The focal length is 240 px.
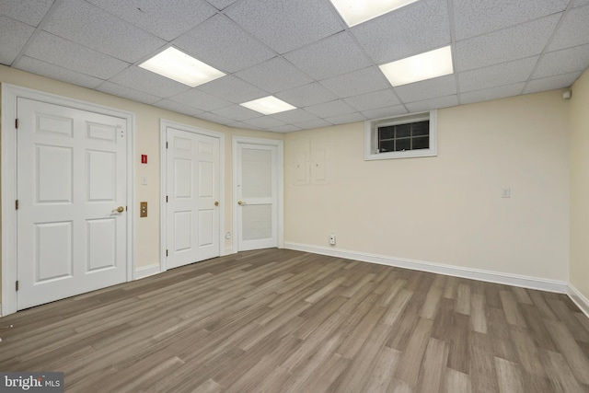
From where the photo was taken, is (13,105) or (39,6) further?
(13,105)

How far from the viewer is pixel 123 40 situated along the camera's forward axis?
6.62 ft

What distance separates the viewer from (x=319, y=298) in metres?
2.79

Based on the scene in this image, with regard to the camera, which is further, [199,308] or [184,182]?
[184,182]

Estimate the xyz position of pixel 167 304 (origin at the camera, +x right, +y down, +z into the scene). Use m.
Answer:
(-1.39, 1.17, 2.64)

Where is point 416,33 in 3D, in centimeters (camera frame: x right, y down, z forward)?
(98, -131, 196)

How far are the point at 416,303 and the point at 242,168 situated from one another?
12.2 feet

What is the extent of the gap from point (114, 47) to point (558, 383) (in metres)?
4.12

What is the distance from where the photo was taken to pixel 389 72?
263cm

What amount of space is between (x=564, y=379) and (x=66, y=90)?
5.13 meters

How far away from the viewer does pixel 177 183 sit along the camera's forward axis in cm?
393

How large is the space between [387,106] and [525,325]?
294 centimetres

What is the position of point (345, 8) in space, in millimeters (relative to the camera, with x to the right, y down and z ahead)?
(364, -1337, 1731)

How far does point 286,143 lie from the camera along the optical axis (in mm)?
5289

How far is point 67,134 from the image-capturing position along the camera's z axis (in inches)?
110

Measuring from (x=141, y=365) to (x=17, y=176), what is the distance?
7.79ft

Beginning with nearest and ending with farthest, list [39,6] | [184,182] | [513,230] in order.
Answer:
[39,6]
[513,230]
[184,182]

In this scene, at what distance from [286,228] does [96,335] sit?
3625mm

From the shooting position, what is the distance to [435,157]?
370cm

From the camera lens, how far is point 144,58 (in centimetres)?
231

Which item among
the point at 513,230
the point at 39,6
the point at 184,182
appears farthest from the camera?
the point at 184,182

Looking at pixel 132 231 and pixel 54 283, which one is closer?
pixel 54 283

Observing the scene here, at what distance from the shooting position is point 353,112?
12.7 ft
